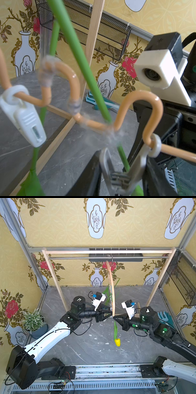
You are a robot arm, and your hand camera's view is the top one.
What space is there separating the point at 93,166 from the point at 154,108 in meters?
0.054

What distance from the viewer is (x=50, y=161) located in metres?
0.384

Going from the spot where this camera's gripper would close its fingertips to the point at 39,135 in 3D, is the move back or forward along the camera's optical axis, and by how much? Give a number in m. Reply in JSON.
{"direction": "forward", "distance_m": 0.032}

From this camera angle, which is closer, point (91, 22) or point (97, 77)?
point (91, 22)

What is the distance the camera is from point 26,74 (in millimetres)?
692

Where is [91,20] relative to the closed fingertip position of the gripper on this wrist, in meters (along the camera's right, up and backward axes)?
(-0.035, 0.242, -0.204)

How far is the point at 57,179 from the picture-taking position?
1.155 ft

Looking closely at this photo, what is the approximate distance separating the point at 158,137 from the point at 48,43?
2.682 feet

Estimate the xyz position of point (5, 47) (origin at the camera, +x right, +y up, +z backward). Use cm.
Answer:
(-39.9, 21.1, -57.3)

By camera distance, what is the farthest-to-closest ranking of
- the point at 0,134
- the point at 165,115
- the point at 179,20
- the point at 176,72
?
the point at 179,20, the point at 0,134, the point at 165,115, the point at 176,72

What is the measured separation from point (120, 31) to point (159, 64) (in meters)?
0.530

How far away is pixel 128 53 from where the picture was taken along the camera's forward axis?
0.610 meters

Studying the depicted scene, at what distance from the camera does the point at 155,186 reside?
2.21 inches

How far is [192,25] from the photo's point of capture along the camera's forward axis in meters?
0.442

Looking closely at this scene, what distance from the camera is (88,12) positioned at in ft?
1.819

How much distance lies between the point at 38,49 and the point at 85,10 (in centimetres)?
36.4

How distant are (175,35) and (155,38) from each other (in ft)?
0.065

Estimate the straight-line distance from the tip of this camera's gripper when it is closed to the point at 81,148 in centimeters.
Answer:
37.0

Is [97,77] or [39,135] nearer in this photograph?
[39,135]

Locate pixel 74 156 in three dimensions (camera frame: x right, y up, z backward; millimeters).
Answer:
(-74, -190, -409)

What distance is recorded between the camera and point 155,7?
471 mm

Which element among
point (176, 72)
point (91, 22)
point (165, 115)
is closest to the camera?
point (176, 72)

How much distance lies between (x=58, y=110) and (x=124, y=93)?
1.370 feet

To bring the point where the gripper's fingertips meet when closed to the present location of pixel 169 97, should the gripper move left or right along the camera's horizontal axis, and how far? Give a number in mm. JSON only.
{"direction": "right", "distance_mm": 74}

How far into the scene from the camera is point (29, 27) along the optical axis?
2.062 ft

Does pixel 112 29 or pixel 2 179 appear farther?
pixel 112 29

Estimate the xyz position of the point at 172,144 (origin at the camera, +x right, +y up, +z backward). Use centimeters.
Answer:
(9.3, -5.5, -12.3)
